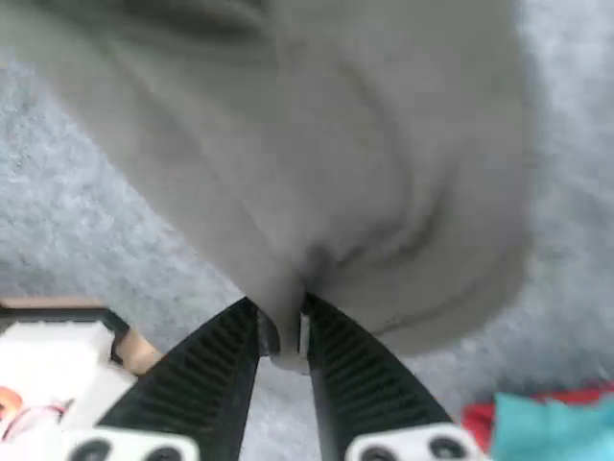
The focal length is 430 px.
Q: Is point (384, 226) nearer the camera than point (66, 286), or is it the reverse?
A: point (384, 226)
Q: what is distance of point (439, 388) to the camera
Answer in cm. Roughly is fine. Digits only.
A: 21
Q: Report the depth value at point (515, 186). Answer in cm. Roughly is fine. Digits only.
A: 15
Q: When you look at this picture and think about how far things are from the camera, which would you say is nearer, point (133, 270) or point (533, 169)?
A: point (533, 169)
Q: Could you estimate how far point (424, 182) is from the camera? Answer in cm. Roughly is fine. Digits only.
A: 15
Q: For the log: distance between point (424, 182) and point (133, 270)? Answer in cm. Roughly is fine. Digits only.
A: 13
